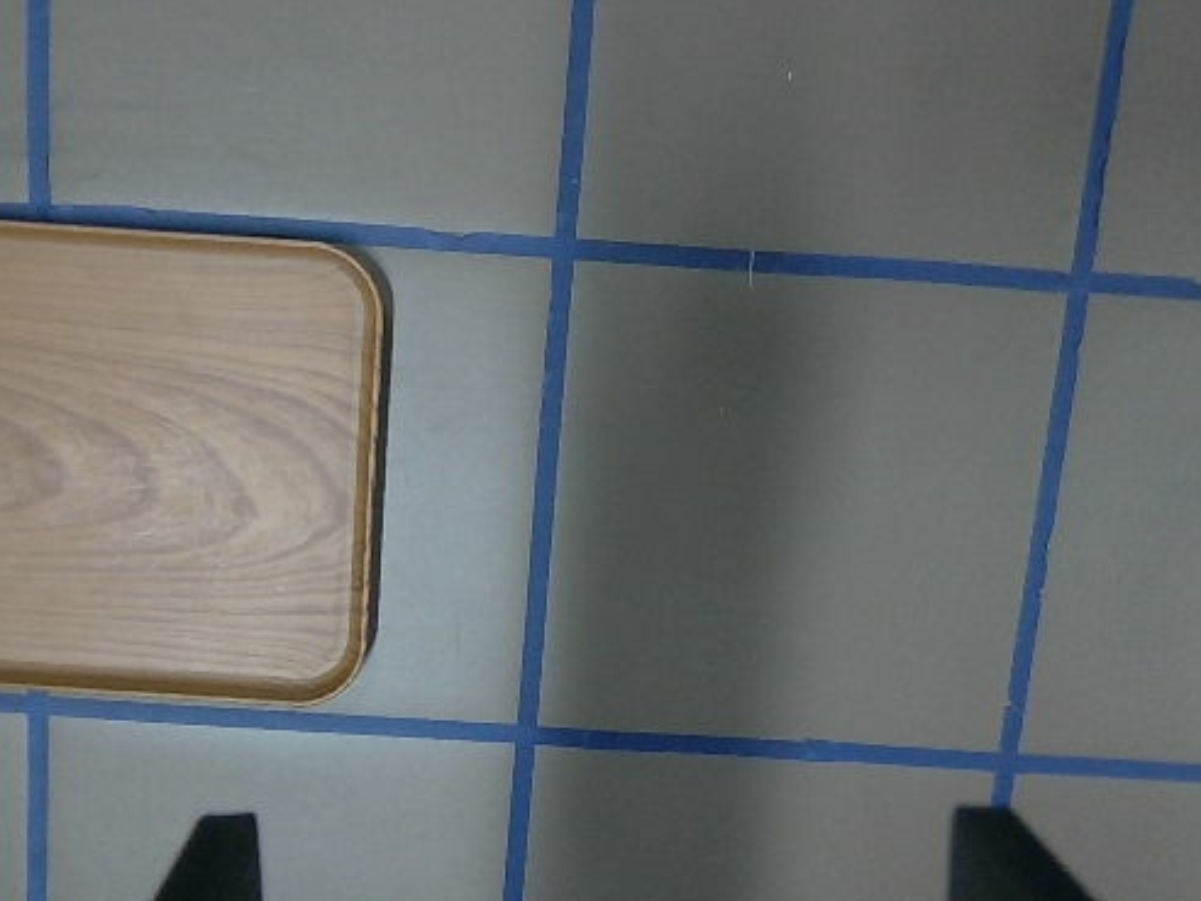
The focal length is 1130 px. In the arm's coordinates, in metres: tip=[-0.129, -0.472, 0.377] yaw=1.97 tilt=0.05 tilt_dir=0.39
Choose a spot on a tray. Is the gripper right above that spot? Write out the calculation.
Tray: pixel (52, 455)
Where the gripper would land: (536, 431)
Error right in the image ≈ -0.229 m
Error up in the image ≈ -0.010 m
Image right, in the arm's axes = (cos(yaw), sin(yaw)) = (cos(1.97), sin(1.97)) = (-0.389, 0.921)
Image up, in the arm's axes = (-sin(yaw), cos(yaw)) = (-0.921, -0.389)
Move = error right × image right + error up × image up = -0.229 × (-0.389, 0.921) + (-0.010) × (-0.921, -0.389) = (0.098, -0.207) m
Goal = tip + move = (-0.129, -0.472) + (0.098, -0.207) = (-0.031, -0.679) m
Distance to move = √(0.098² + (-0.207)²) = 0.229 m
Lined up (within 0.02 m)? 0.229 ≥ 0.02, so no
